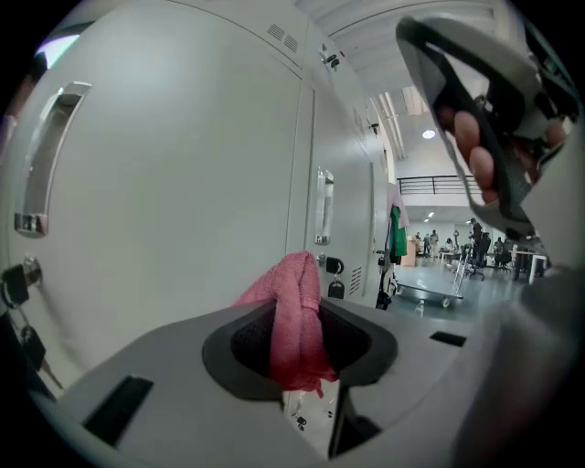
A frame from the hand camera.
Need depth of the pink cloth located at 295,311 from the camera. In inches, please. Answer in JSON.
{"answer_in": 3.6}
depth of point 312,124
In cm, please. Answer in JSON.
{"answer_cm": 17.2}
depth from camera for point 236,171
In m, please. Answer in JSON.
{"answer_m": 0.106}
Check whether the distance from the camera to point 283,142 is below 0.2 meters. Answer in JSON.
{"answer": true}
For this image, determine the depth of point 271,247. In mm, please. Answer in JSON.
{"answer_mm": 137}
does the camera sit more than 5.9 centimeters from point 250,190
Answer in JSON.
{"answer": true}
